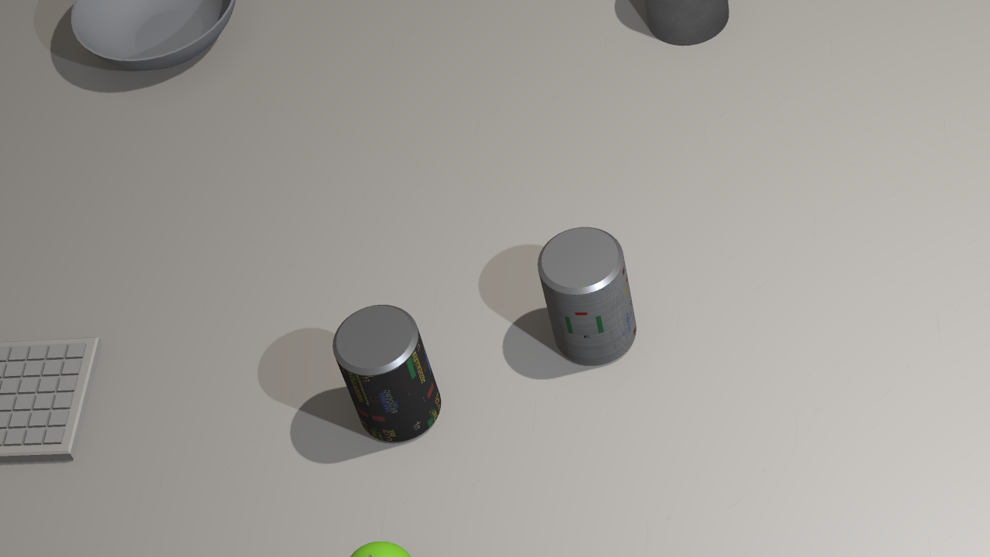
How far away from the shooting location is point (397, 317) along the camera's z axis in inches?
61.98

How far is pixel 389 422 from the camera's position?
62.98 inches

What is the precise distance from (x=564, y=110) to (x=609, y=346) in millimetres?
319

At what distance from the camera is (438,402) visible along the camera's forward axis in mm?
1630

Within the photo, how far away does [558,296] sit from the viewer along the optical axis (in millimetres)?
1574

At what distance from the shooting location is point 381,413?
1590 millimetres

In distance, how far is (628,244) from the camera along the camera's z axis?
172.5cm

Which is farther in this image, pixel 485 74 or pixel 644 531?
pixel 485 74

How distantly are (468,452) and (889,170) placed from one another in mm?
479

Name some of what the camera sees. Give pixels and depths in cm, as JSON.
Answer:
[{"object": "bowl", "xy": [148, 29], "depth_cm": 202.0}]

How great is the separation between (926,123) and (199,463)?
74.7 cm

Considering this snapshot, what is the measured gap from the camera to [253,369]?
1.71m

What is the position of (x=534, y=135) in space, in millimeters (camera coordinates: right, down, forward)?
(39, -141, 1830)

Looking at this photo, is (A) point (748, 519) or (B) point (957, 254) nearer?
(A) point (748, 519)

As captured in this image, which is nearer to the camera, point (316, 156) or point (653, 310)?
point (653, 310)

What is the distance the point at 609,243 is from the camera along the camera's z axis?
62.43 inches

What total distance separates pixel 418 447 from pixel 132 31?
0.66 metres

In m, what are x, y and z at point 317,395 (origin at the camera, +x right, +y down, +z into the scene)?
(-0.160, 0.106, 1.676)
